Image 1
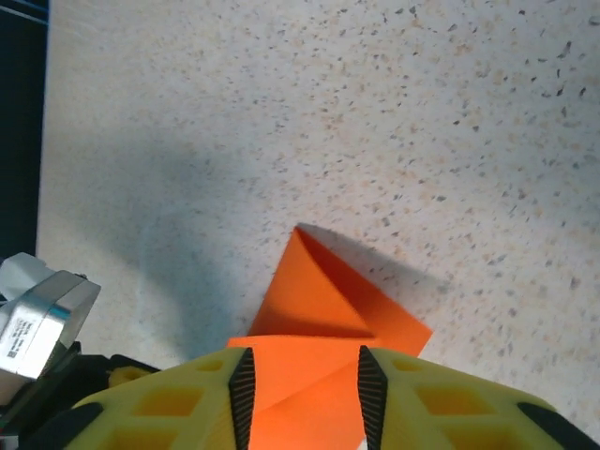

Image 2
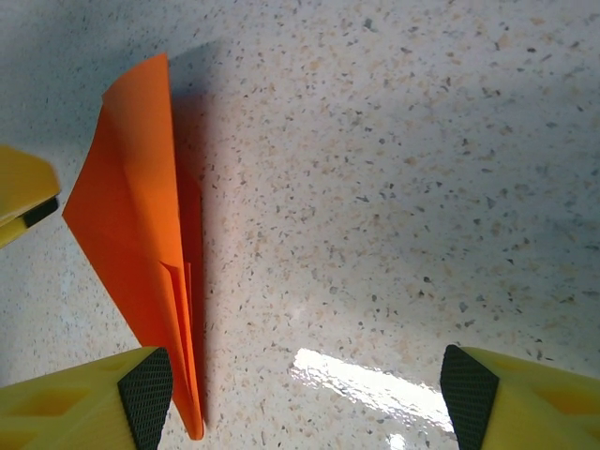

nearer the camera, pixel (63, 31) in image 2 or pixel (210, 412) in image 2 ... pixel (210, 412) in image 2
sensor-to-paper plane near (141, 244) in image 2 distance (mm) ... 200
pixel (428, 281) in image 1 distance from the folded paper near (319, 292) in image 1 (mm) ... 58
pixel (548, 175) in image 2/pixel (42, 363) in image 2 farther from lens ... pixel (42, 363) in image 2
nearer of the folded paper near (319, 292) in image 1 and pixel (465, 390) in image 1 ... pixel (465, 390) in image 1
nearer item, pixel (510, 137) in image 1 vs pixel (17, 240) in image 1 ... pixel (510, 137) in image 1
